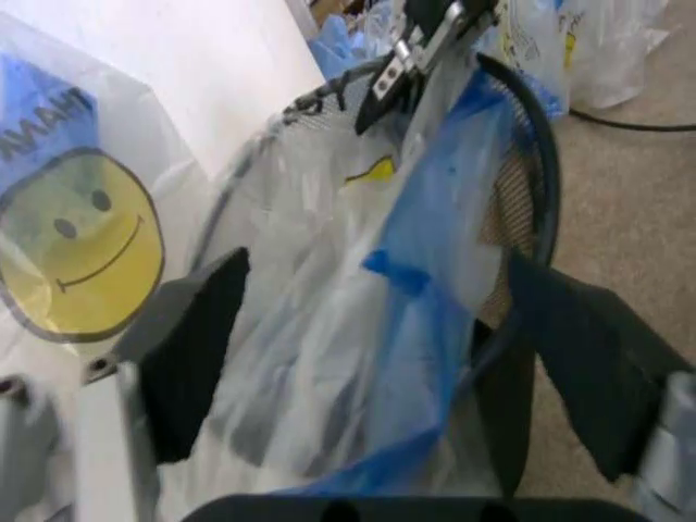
- Looking at this photo, what's the depth of point (139,163)?
(A) 9.0 inches
(B) 14.6 inches
- B
- Looking at this photo, what's the depth of point (102,210)?
(A) 12.2 inches
(B) 6.7 inches
- A
- Looking at this photo, what's the depth of point (619,278)?
(A) 9.7 inches
(B) 17.4 inches
- B
- Looking at this photo, what's the depth of point (413,59)?
(A) 13.4 inches
(B) 19.0 inches
(C) 9.5 inches
- C
- Looking at this photo, what's the depth of point (435,92)?
(A) 8.5 inches
(B) 5.0 inches
- A
